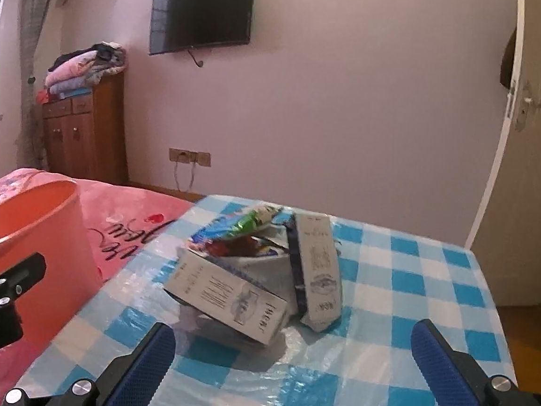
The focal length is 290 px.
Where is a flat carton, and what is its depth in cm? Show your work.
Location: (232, 299)
Edge pixels: (175, 268), (281, 329)
Span in pixels = √((281 − 175)² + (329 − 268)²) = 122 px
True span ≈ 13.7 cm
Depth = focal length × true span ÷ span in pixels = 290 × 13.7 ÷ 122 = 32.6 cm
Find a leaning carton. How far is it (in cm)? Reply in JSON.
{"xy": [316, 280], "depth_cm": 34.4}
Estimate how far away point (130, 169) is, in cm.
200.0
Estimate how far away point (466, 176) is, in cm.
131.4
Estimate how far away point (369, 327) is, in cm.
35.6
